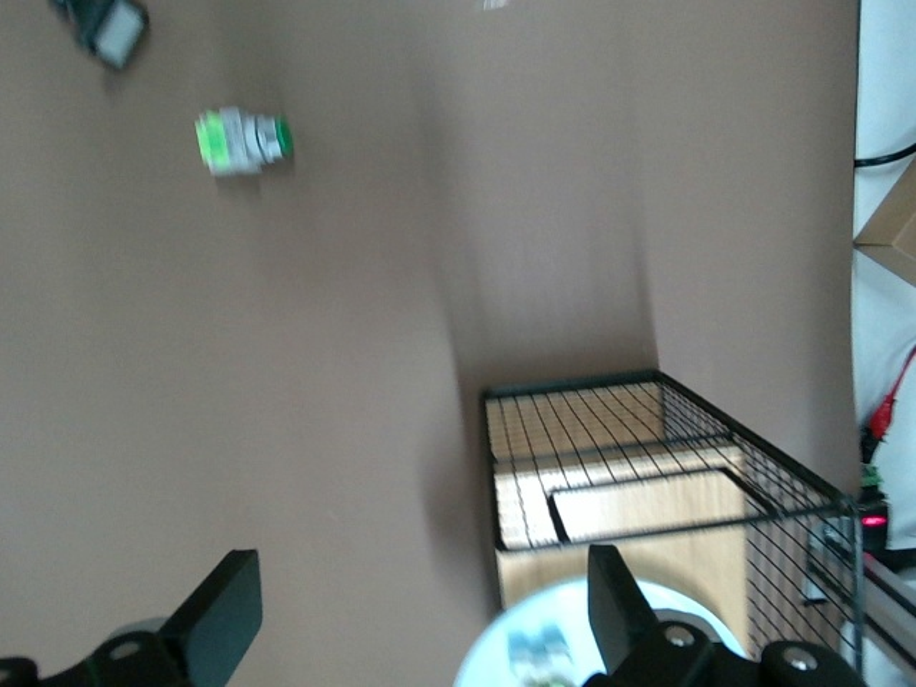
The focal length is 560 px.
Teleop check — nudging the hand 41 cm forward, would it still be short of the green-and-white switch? No
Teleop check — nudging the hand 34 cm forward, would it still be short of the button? No
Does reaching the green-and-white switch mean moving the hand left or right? Left
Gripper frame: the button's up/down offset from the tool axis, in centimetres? Down by 13.4 cm
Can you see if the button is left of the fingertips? No
